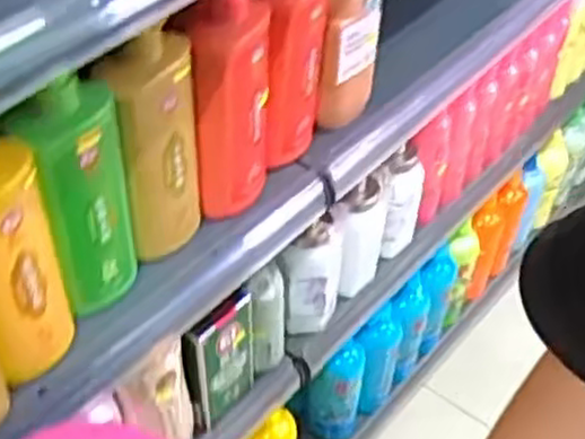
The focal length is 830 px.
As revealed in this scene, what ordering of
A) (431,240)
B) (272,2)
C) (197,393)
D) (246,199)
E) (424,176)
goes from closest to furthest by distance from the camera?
1. (272,2)
2. (246,199)
3. (197,393)
4. (424,176)
5. (431,240)

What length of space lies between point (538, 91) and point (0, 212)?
107.9 cm

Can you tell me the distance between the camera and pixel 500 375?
75.31 inches

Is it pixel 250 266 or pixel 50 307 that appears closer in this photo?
pixel 50 307

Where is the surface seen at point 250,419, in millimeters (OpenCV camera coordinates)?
(-55, 259, 1061)

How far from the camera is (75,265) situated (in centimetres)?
67.1

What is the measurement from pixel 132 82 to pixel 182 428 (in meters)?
0.49

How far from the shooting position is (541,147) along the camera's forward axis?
1.54 metres

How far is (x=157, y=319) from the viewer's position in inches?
29.30

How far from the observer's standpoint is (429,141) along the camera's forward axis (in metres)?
1.17

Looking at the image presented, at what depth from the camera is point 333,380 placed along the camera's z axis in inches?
49.73

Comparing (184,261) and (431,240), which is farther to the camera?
(431,240)

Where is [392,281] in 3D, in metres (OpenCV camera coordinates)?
(0.150, 0.095, 1.263)

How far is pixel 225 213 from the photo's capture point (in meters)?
0.82

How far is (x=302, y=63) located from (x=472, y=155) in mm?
581

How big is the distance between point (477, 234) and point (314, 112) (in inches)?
27.56

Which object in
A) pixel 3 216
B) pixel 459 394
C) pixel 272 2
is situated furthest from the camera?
pixel 459 394

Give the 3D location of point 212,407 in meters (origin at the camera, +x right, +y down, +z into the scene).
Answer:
(-0.096, 0.228, 0.985)

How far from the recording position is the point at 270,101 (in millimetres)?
793

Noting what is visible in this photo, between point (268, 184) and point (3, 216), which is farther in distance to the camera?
point (268, 184)

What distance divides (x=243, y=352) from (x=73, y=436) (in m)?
0.47

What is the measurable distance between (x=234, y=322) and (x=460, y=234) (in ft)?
1.99

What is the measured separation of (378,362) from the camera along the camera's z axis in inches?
52.48
